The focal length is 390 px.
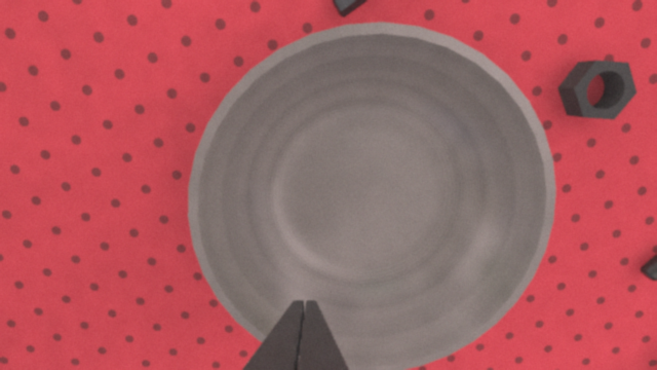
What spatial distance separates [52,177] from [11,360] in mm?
87

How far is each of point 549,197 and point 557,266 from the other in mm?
56

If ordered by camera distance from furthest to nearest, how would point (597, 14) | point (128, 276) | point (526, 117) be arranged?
point (128, 276) > point (597, 14) > point (526, 117)

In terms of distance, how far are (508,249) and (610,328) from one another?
3.17 inches

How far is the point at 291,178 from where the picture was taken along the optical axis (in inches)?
5.76

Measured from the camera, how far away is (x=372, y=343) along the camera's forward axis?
0.468 feet

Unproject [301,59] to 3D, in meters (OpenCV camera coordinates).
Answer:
(-0.008, -0.037, 0.114)

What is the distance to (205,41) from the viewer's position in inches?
5.42

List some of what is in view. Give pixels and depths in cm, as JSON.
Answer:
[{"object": "nut", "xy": [612, 93], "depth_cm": 14.0}, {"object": "bowl", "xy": [374, 192], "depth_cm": 14.8}]

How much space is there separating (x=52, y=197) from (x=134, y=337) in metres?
0.067

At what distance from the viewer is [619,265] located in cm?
16.2

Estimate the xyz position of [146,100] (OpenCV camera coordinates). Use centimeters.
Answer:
(-6.7, -3.1, 14.2)

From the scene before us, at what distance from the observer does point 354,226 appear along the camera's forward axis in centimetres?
15.2

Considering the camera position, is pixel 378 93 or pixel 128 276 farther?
pixel 128 276

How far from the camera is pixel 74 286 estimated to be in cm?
16.0

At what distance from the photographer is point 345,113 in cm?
14.0

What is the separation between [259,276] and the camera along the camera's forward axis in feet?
0.464

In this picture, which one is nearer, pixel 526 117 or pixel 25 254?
pixel 526 117
